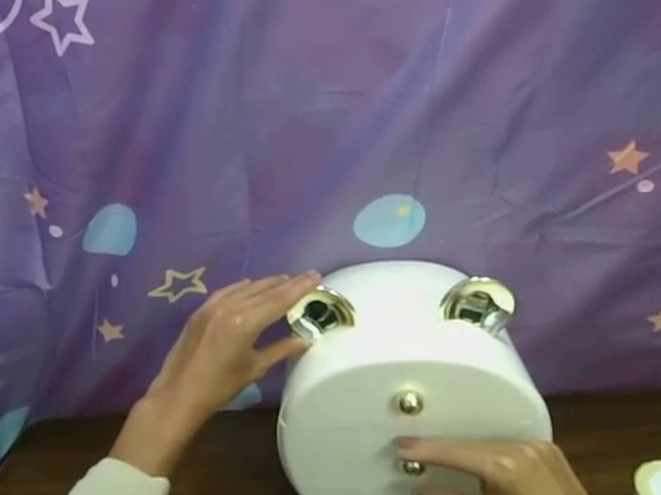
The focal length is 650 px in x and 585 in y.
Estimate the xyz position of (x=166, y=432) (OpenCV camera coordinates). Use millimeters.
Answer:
(-124, 153, 494)

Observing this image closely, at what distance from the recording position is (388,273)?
68.9 cm

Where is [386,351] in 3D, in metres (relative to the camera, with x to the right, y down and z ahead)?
(0.045, 0.096, 0.571)

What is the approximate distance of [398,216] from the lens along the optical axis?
2.150ft

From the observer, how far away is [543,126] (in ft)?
2.004

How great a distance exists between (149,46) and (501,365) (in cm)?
42.5

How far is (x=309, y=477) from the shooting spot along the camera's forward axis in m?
0.614

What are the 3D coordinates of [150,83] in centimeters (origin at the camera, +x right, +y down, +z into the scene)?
(-16.3, -16.4, 56.0)

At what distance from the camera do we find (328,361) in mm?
583

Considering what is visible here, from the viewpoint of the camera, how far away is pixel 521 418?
573 millimetres

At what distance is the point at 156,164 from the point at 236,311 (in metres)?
0.193

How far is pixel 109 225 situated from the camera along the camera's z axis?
659 mm

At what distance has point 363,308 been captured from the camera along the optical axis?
2.002 feet

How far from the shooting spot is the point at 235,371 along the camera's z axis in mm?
540
